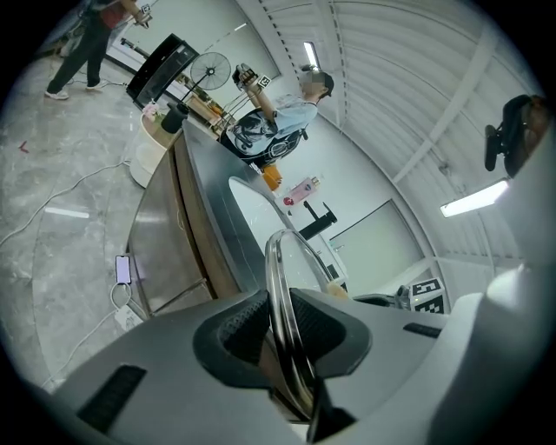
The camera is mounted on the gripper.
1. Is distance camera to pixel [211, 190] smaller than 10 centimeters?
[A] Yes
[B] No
[B]
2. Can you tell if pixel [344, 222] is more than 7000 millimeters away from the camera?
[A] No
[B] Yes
[A]
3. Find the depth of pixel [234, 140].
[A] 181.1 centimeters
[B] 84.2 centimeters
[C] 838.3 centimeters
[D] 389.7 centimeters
[B]
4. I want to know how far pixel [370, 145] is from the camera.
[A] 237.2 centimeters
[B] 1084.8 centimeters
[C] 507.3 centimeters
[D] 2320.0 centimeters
[A]
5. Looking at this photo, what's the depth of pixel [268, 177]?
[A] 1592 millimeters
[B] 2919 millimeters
[B]
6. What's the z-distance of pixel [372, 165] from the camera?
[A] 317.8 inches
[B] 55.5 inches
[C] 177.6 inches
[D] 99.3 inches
[D]
